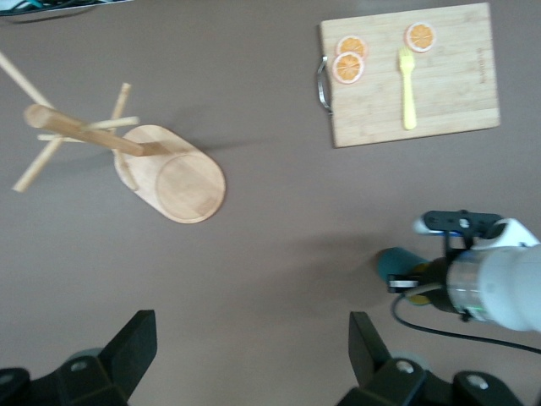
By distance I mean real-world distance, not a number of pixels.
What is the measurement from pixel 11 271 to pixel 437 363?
863mm

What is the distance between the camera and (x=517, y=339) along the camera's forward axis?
678 mm

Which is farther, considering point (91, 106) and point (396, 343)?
point (396, 343)

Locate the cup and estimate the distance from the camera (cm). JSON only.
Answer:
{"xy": [396, 264], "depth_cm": 58.2}

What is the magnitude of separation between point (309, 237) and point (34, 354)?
1.902ft

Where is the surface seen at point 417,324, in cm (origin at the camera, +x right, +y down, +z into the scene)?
(29.4, 24.1, 66.5)

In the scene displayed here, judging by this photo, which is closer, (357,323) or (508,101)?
(357,323)

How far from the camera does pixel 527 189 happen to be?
26.23 inches

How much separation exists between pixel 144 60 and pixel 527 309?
67.4 cm

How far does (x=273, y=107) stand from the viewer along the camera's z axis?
62.8 cm

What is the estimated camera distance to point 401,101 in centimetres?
62.5

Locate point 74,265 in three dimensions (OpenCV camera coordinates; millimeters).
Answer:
(-380, 112, 624)

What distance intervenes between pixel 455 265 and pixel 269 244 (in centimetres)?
34.5

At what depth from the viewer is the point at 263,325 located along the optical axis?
0.650 meters

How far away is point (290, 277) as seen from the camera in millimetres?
646

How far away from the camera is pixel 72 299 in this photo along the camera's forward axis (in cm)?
62.7

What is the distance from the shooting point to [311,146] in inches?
25.04

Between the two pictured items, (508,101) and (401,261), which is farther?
(508,101)
